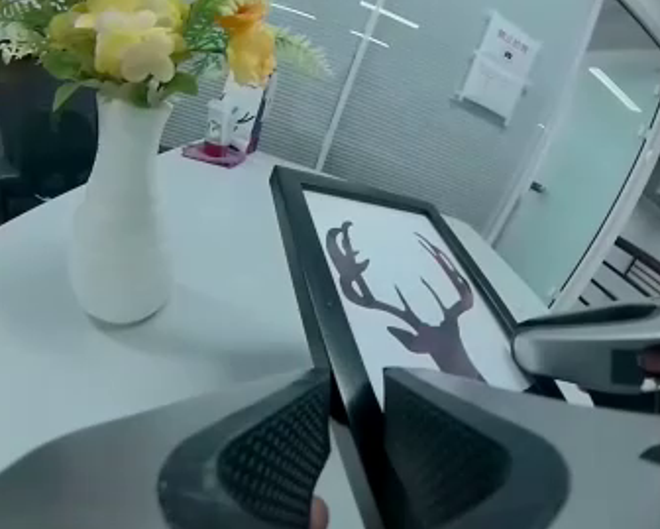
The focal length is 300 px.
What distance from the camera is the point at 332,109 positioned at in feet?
3.98

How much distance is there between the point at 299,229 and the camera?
0.497 feet

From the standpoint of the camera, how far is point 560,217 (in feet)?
6.09

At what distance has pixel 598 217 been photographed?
155.4 cm

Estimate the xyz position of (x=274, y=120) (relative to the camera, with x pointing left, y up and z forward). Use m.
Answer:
(0.268, 0.654, 1.253)

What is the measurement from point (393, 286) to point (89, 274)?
0.24 metres

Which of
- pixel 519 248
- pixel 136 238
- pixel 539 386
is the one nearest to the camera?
pixel 539 386

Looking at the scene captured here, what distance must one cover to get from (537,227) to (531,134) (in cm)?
112.3

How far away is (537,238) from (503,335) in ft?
8.05

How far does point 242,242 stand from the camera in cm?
45.1

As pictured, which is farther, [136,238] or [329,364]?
[136,238]

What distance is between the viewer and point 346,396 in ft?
0.39

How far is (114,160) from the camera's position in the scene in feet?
0.60

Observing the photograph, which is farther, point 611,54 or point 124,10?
point 611,54

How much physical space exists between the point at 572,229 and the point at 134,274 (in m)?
2.46

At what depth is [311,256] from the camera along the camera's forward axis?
144 mm

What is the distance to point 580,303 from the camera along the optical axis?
68.03 inches

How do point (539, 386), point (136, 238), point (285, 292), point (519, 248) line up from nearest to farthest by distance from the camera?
point (539, 386) < point (136, 238) < point (285, 292) < point (519, 248)

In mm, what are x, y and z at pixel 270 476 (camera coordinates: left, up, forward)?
(18, -61, 77)

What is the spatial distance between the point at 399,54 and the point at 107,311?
1374mm

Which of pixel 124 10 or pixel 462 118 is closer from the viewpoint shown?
pixel 124 10

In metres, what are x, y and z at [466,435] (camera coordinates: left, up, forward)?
(-0.034, -0.045, 0.069)

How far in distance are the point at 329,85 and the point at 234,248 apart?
3.493ft
